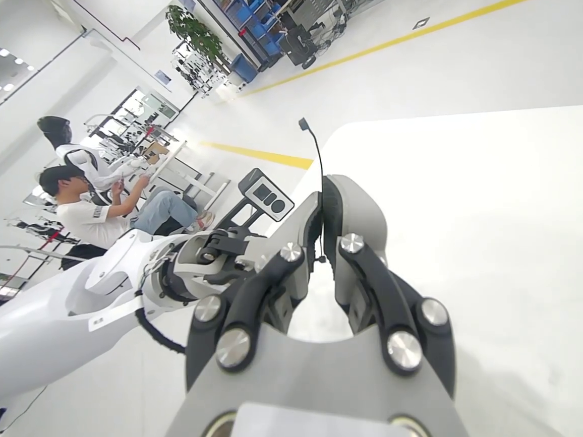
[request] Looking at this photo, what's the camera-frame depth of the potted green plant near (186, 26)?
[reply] approximately 434.9cm
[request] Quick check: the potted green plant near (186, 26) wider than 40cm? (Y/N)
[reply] Y
